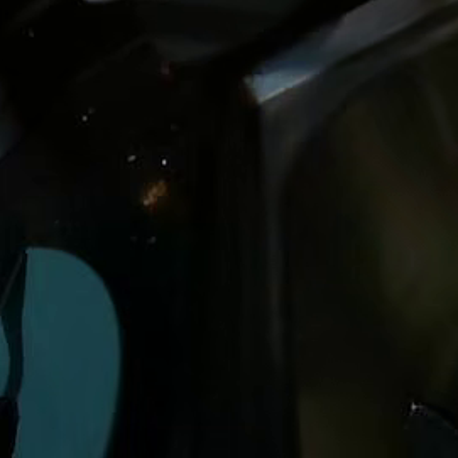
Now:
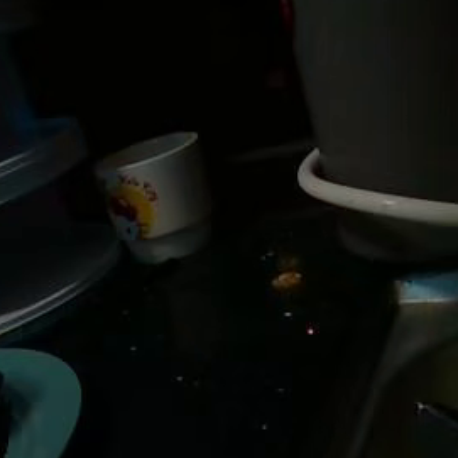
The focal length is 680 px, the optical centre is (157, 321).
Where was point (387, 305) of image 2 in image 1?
[245, 108]
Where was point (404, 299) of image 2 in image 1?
[263, 96]
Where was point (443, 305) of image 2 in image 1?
[309, 82]
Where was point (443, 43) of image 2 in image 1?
out of view
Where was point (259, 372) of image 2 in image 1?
[121, 236]
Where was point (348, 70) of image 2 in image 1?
out of view
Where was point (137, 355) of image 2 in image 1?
out of view
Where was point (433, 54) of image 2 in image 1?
out of view
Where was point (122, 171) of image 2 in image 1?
out of view
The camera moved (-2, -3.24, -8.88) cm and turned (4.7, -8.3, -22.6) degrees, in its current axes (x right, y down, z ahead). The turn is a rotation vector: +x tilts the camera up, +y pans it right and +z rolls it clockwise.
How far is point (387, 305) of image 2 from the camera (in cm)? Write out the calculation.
In image 1: (245, 108)
Lens distortion: small
Corrected for the turn = (245, 108) rotated by (-4.7, 8.3, 22.6) degrees = (409, 230)
Disparity in y = 230 - 305 = -75 px
Pixels from centre = 230 - 321 = -91 px
Depth = (focal length · move down - pixels from centre · move ahead) / disparity = (680 · (-3.24) - (-91) · (-8.88)) / (-75) = (-2203.2 - 808.08) / (-75) = -3011.28 / (-75) = 40.2 cm
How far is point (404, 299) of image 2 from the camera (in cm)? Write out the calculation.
In image 1: (263, 96)
Lens distortion: small
Corrected for the turn = (263, 96) rotated by (-4.7, 8.3, 22.6) degrees = (432, 225)
Disparity in y = 225 - 299 = -74 px
Pixels from centre = 225 - 321 = -96 px
Depth = (focal length · move down - pixels from centre · move ahead) / disparity = (680 · (-3.24) - (-96) · (-8.88)) / (-74) = (-2203.2 - 852.48) / (-74) = -3055.68 / (-74) = 41.3 cm
